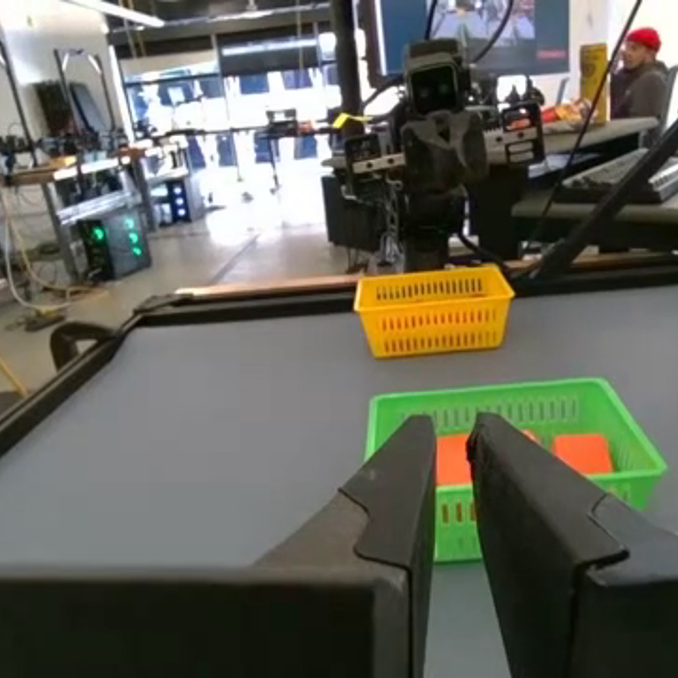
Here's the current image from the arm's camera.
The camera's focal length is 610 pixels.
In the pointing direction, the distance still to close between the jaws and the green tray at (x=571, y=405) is 10in.
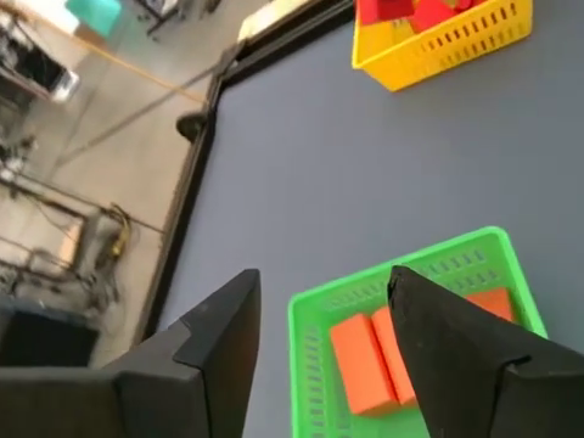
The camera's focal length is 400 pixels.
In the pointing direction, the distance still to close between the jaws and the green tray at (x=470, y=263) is 5in.
